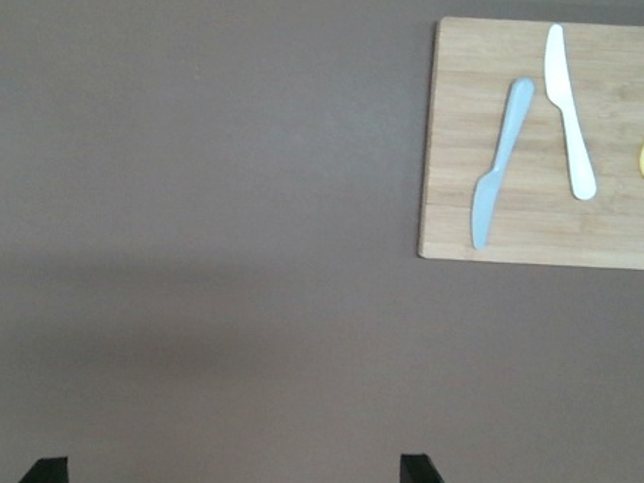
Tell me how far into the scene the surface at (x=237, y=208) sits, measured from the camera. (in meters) 0.581
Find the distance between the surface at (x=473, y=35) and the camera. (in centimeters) 57.7
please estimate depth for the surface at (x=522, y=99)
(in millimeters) 583
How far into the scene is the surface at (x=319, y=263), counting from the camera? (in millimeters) 593
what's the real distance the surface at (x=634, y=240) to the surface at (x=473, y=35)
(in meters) 0.269
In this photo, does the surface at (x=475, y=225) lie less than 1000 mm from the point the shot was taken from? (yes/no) yes
